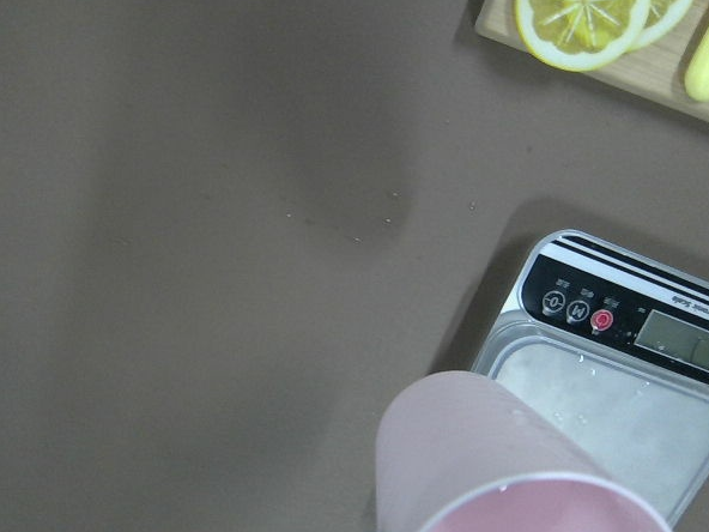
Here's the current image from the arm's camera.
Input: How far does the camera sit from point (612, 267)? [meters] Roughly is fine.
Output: approx. 0.29 meters
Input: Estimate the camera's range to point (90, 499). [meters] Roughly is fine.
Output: approx. 0.34 meters
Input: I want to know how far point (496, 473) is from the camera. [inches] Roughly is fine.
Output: approx. 6 inches
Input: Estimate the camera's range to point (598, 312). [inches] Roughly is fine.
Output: approx. 12 inches
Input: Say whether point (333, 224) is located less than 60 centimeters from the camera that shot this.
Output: yes
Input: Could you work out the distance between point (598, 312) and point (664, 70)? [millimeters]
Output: approx. 122 millimeters
